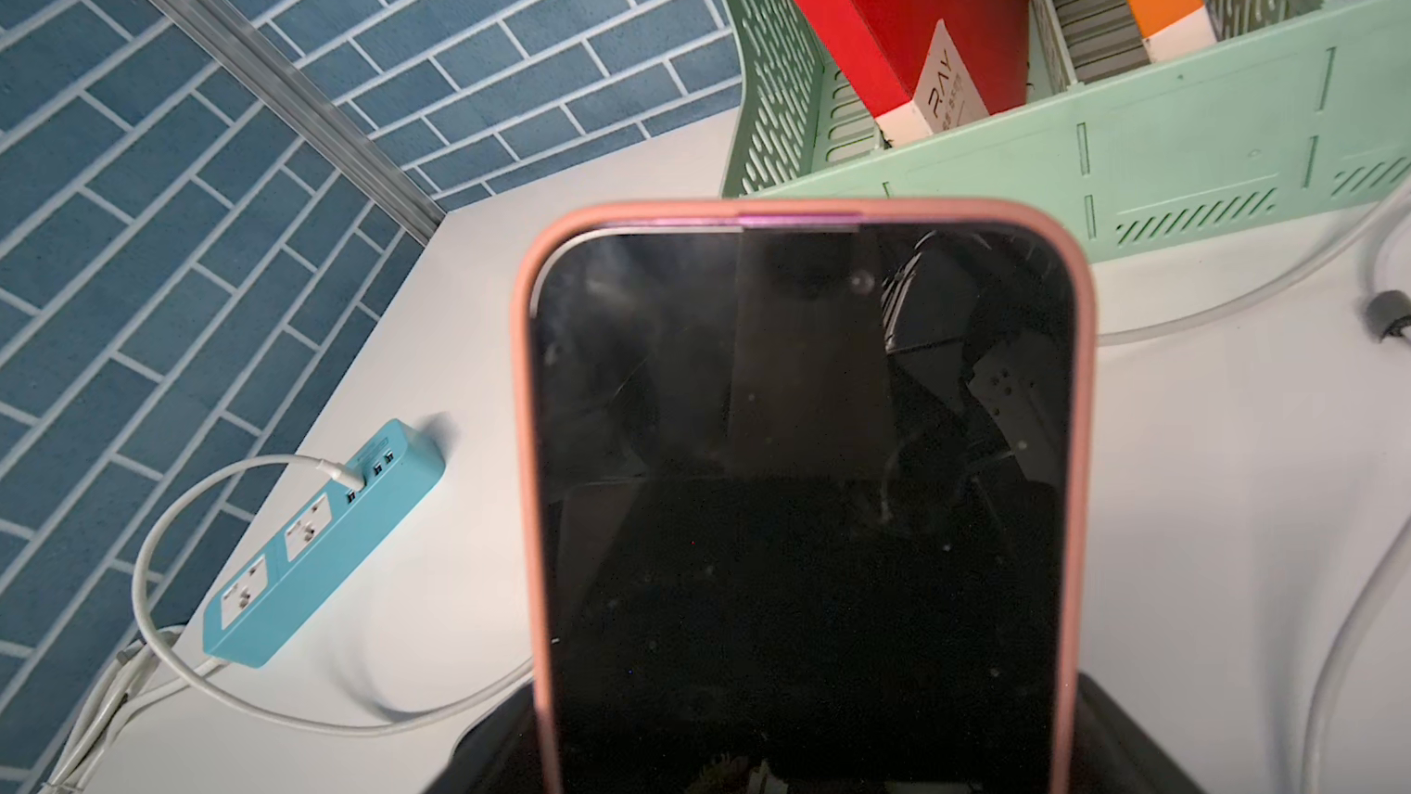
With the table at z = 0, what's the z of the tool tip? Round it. I'd estimate 15 cm.
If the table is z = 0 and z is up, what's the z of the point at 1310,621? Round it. It's 0 cm up.
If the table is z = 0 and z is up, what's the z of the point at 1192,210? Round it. Its height is 2 cm.
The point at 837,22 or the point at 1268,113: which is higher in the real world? The point at 837,22 is higher.
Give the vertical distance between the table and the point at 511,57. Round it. It's 10 cm up.
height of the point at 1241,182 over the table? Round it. Its height is 3 cm.
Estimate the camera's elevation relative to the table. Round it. The camera is at 25 cm.
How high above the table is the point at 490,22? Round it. Its height is 13 cm.
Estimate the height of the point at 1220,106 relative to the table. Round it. It's 7 cm up.
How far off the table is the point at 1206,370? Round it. Its height is 0 cm.
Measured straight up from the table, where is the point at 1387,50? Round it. It's 7 cm up.
